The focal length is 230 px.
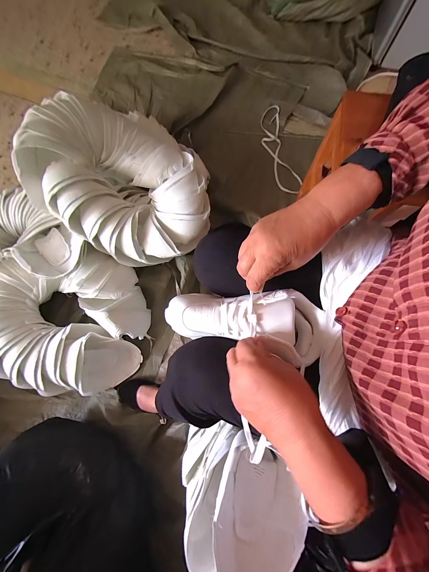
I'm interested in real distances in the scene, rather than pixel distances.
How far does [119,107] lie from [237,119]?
544 millimetres

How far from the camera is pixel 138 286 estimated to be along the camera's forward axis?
827 mm

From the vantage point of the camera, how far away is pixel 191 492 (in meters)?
0.455

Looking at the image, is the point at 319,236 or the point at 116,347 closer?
the point at 319,236

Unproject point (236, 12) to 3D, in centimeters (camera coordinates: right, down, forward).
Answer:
(11.7, -143.0, 120.6)

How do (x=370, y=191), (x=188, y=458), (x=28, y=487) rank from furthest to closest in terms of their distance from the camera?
(x=28, y=487), (x=188, y=458), (x=370, y=191)

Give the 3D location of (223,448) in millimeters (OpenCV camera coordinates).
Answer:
(16, 302, 428)

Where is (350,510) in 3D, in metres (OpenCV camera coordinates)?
(0.111, 0.183, 0.188)

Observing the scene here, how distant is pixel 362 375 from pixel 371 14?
1780 millimetres

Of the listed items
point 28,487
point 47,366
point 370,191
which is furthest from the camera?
point 47,366

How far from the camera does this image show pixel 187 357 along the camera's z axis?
1.116ft

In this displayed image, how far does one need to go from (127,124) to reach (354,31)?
1.310 m

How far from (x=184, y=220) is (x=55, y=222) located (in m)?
0.404

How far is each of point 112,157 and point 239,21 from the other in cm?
119.6

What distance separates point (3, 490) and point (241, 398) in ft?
2.216

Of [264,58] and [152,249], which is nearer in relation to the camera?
[152,249]

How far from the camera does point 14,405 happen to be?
77.9 cm

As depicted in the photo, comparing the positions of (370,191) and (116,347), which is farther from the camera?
(116,347)

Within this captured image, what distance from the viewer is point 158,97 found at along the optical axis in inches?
41.70

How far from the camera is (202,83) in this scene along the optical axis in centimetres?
108.5

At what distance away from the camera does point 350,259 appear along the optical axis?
33.0 centimetres

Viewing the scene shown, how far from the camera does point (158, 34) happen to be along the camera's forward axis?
1144 mm

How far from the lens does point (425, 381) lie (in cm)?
17.1
